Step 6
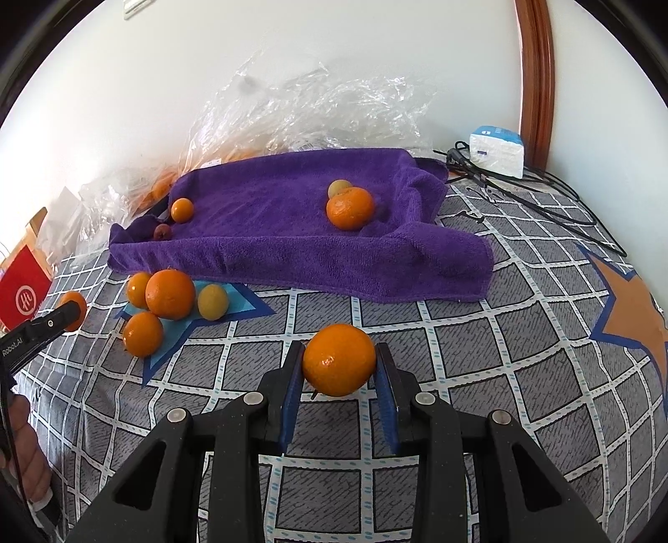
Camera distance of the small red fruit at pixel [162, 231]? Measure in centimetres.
24.4 cm.
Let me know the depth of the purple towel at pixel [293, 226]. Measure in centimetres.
23.6 cm.
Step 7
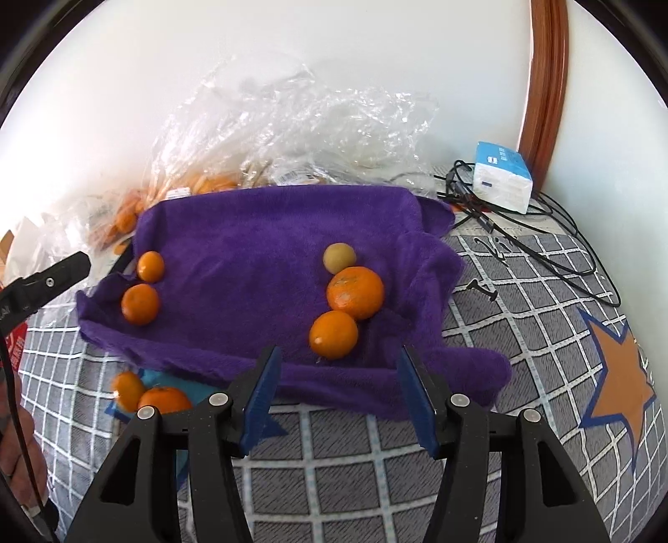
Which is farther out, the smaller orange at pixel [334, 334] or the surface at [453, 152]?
The surface at [453, 152].
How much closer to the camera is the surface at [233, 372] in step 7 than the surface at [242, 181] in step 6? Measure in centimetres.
19.2 cm.
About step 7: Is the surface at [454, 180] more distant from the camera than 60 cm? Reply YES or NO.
NO.
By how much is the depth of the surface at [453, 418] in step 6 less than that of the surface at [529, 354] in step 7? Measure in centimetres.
8.8 cm.
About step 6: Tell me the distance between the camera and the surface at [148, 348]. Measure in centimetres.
14.2 cm.
